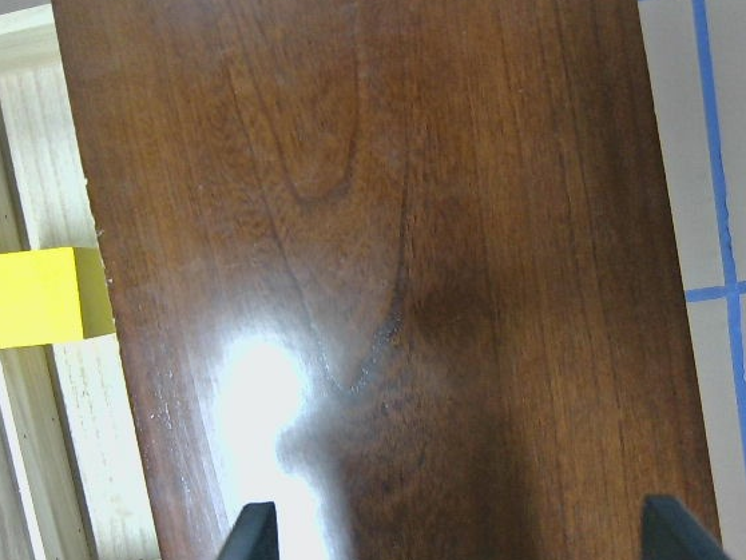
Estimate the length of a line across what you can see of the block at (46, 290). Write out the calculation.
Actual span: about 5.1 cm
Edges: (42, 250), (52, 342)
Span in pixels = sqrt((52 - 42)^2 + (342 - 250)^2) = 93 px
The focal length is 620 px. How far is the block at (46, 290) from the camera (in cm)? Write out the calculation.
Distance from the camera = focal length * actual span / span in pixels = 620 * 5.1 / 93 = 34.0 cm
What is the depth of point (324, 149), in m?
0.280
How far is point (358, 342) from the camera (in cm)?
28.4
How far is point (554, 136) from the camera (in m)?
0.281
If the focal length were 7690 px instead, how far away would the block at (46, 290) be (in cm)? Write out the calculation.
Distance from the camera = focal length * actual span / span in pixels = 7690 * 5.1 / 93 = 421.7 cm
